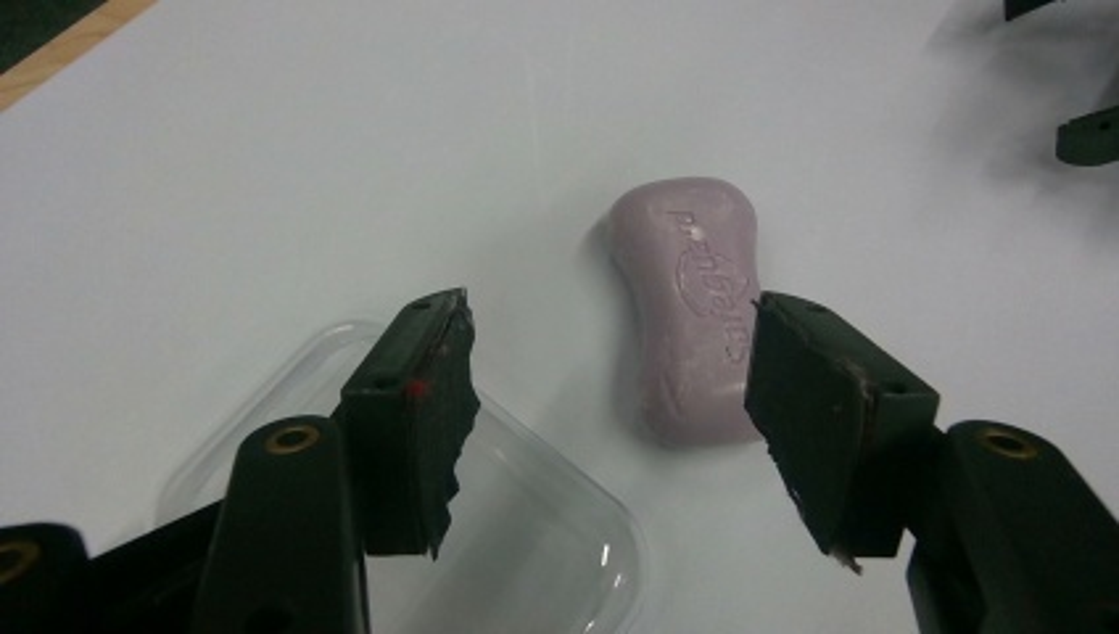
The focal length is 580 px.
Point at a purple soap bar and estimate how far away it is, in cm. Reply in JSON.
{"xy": [682, 220], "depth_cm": 18.7}
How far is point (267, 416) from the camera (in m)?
0.195
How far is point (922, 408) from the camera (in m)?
0.070
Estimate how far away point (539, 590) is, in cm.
17.2
